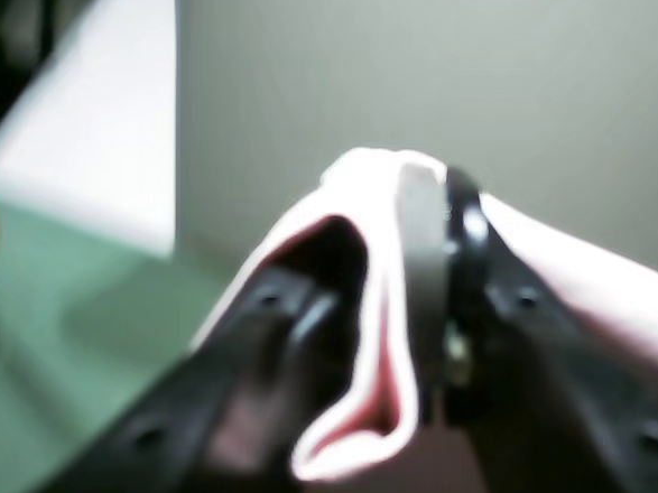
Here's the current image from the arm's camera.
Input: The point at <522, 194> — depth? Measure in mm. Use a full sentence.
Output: The point at <522, 194> has a depth from the camera of 459 millimetres.
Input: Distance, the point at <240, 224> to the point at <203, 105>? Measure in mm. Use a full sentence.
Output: The point at <203, 105> lies at a distance from the point at <240, 224> of about 121 millimetres.
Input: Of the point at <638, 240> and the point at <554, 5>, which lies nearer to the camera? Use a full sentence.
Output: Weighing the point at <638, 240> against the point at <554, 5> for camera distance, the nearer is the point at <554, 5>.
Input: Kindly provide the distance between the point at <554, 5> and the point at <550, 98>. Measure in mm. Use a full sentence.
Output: From the point at <554, 5> to the point at <550, 98> it is 64 millimetres.
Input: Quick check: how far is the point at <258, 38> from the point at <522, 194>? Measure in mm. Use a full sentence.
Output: The direct distance between the point at <258, 38> and the point at <522, 194> works out to 225 millimetres.
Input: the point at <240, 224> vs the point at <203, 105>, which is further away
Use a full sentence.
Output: Of the point at <240, 224> and the point at <203, 105>, the one sitting further away is the point at <240, 224>.
